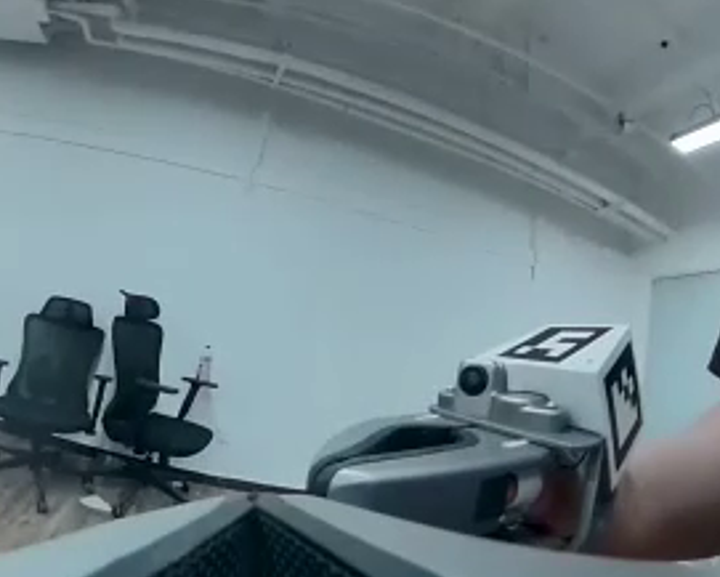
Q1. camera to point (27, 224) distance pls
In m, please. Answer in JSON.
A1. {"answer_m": 2.05}

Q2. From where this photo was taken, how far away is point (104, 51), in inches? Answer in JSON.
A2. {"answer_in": 93}

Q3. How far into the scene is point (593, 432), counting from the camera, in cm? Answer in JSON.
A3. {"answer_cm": 18}

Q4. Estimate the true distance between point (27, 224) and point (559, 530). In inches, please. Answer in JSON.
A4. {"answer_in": 118}

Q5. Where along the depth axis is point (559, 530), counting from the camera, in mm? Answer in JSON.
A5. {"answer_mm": 172}

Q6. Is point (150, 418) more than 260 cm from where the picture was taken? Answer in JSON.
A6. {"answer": false}

